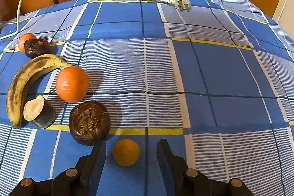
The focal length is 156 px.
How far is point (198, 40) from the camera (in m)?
0.23
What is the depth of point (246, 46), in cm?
22.3
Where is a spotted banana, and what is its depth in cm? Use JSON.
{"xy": [25, 81], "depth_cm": 17.6}
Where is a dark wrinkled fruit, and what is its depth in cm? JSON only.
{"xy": [37, 48], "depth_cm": 20.5}
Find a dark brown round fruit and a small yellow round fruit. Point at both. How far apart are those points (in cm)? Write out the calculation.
Dark brown round fruit: at (90, 122), depth: about 13.7 cm
Small yellow round fruit: at (126, 151), depth: about 12.6 cm
Difference across the image: about 4.1 cm
Depth difference = 13.7 - 12.6 = 1.1 cm
Total distance = sqrt(difference across the image^2 + depth difference^2) = sqrt(4.1^2 + 1.1^2) = 4.2 cm
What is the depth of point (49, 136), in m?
0.15
